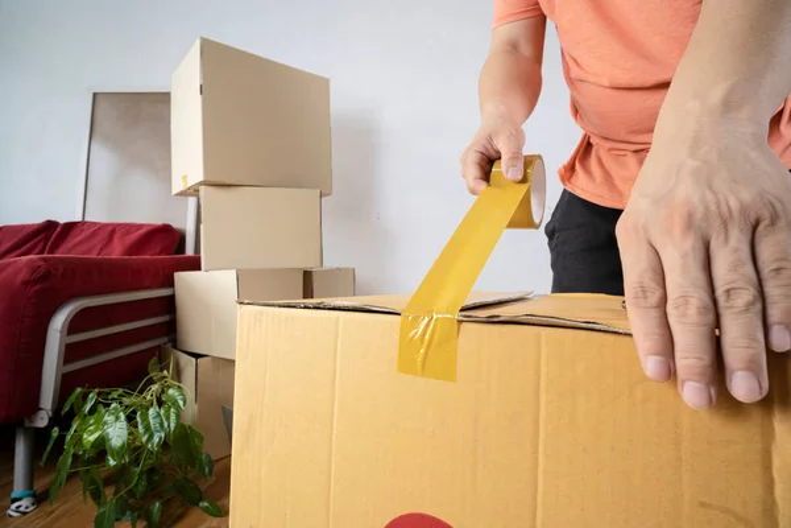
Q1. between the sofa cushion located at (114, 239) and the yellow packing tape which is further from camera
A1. The sofa cushion is deeper.

